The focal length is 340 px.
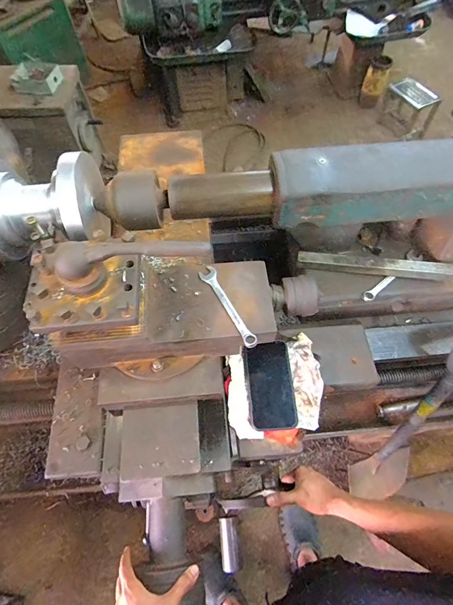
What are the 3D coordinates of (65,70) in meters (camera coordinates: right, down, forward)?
(-0.788, -1.132, 1.666)

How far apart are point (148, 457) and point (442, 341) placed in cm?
63.6

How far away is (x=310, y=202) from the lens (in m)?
0.563

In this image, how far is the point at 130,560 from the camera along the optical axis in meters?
0.500

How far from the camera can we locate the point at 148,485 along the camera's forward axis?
542 mm

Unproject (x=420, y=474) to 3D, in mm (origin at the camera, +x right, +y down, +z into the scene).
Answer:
(768, 677, 1347)

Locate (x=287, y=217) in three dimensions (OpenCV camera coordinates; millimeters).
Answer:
(102, -143, 574)

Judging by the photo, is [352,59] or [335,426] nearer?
[335,426]

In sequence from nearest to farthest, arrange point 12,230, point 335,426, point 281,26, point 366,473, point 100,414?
point 12,230
point 100,414
point 335,426
point 366,473
point 281,26

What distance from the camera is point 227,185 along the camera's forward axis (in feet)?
1.836

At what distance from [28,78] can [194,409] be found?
1.847 m

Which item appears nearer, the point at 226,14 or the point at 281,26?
the point at 281,26

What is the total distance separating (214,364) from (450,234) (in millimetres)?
495

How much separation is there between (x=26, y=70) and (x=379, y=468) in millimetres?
2282

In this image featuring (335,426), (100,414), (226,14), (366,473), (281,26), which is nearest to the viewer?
(100,414)

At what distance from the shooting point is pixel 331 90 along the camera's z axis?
2.302 m

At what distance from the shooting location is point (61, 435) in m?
0.598

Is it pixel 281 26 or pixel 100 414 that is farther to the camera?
pixel 281 26

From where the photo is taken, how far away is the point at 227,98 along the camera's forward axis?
230.7cm

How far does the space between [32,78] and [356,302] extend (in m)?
1.857

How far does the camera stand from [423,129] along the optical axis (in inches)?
84.91

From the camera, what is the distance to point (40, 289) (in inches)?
17.96

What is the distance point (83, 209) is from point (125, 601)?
1.808 ft
